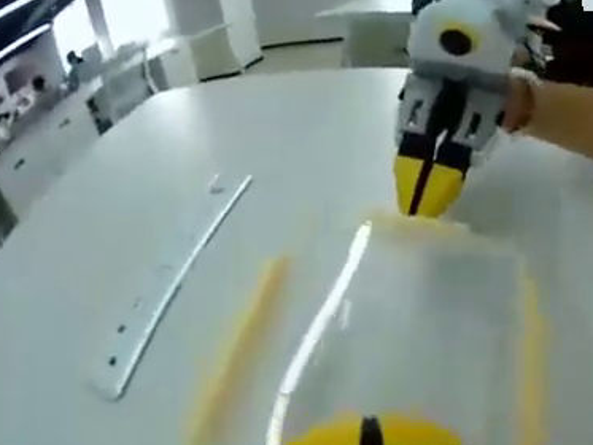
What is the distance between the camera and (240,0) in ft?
12.11

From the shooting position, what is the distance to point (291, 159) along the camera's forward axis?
17.21 inches

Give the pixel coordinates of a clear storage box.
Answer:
[399, 344]

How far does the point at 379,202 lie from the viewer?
0.34 meters

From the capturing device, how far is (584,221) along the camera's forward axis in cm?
25.3

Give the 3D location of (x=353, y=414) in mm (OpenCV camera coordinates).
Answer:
(32, 122, 187)

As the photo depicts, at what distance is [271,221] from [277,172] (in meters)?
0.09

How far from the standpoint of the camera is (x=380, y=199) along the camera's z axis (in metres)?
0.34

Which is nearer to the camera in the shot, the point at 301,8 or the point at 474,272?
the point at 474,272

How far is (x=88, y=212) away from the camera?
1.604ft

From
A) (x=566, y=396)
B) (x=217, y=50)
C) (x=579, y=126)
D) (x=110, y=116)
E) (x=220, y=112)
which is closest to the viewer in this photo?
(x=566, y=396)

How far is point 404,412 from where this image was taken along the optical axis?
0.18m

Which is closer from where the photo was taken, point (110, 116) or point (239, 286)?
point (239, 286)

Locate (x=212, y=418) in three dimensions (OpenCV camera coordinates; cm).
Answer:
(-6.7, 13.5, 20.5)

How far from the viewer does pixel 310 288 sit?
0.895ft

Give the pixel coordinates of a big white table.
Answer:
(58, 407)

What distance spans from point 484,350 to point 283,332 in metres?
0.15

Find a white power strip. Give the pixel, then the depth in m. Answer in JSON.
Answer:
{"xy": [162, 294], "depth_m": 0.306}

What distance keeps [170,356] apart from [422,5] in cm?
93.9

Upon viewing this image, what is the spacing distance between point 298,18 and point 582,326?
4.97 metres
